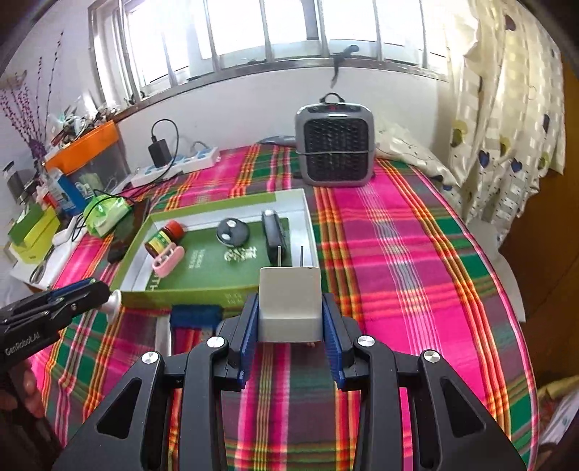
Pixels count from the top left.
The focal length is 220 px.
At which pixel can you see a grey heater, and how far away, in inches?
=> [335, 147], 11.4 inches
